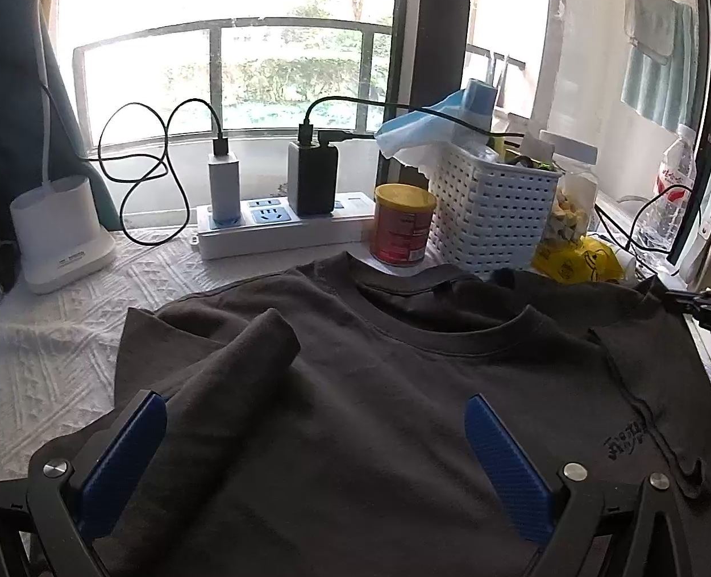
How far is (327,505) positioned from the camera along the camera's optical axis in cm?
13.7

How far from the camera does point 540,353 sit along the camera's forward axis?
0.227 meters

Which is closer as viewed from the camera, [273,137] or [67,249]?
[67,249]

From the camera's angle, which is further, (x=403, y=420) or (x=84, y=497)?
(x=403, y=420)

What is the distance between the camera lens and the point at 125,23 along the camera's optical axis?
3.464 feet

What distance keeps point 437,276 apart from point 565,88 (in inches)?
84.99

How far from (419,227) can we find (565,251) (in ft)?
0.531

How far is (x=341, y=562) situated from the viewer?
0.383ft

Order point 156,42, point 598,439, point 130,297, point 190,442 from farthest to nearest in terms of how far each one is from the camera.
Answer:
point 156,42 → point 130,297 → point 598,439 → point 190,442

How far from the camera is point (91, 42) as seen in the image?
1.036 meters

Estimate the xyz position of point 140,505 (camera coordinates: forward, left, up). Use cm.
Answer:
(10.5, 8.8, -9.2)

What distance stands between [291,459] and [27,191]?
35.7cm

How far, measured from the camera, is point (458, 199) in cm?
28.2

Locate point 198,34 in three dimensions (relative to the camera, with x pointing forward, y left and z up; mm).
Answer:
(1238, 718, 1247)

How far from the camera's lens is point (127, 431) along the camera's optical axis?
75 millimetres

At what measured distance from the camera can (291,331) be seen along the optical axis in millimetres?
187

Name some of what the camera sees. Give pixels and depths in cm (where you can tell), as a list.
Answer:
- red can (401,226): 29.8 cm
- white textured tablecloth (8,372)
- white basket (491,216): 27.1 cm
- T-shirt (376,402): 18.8 cm
- power strip (274,228): 30.6 cm

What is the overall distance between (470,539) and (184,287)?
26.5cm
